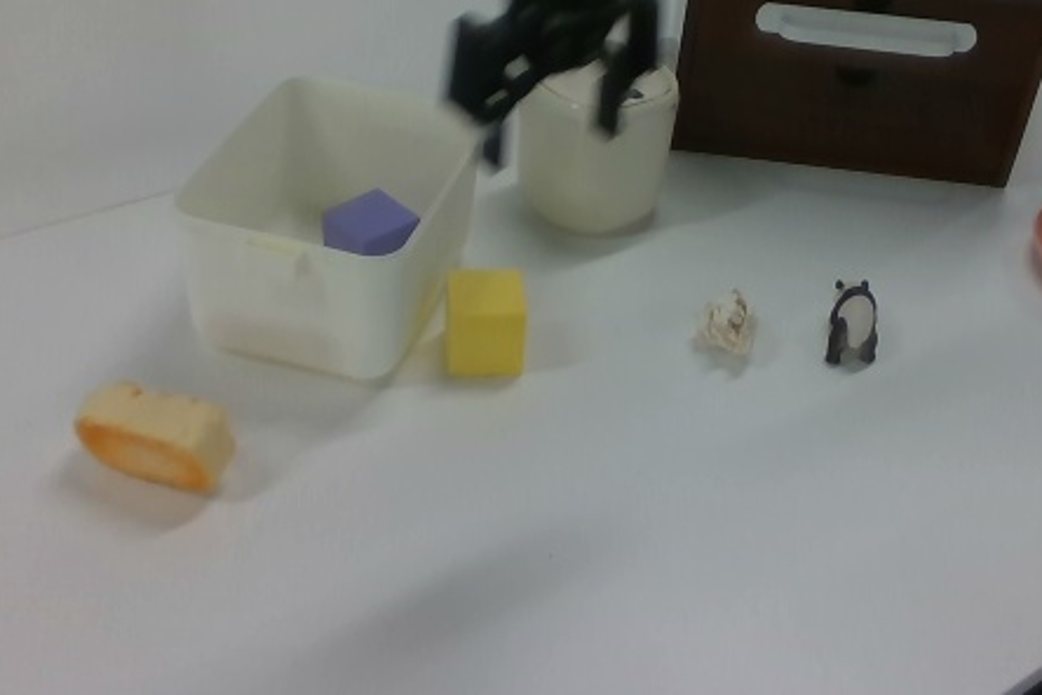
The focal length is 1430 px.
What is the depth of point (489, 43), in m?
0.82
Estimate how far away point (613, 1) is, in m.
0.83
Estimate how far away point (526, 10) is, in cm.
83.2
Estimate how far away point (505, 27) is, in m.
0.83
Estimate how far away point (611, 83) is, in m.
0.92
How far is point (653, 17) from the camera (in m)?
0.90
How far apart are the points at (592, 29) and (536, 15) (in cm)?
4.1
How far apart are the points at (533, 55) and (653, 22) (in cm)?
9.1
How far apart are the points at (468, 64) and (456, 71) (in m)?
0.01
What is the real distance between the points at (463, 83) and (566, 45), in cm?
6.6
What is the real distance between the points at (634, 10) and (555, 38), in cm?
7.2
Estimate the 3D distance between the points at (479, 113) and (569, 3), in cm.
8.5
